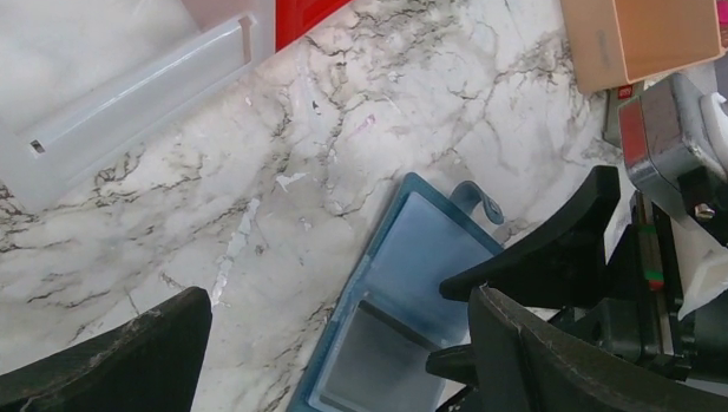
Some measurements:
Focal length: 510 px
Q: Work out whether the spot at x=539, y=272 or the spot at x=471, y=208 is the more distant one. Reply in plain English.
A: The spot at x=471, y=208, I'd say.
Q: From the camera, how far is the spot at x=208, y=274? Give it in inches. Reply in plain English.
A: Around 9.6 inches.
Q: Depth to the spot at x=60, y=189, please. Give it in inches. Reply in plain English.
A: About 7.1 inches from the camera.
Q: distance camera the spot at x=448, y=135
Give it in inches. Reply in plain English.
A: The camera is 13.6 inches from the spot at x=448, y=135.
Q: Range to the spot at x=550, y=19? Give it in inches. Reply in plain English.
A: I'd say 16.5 inches.
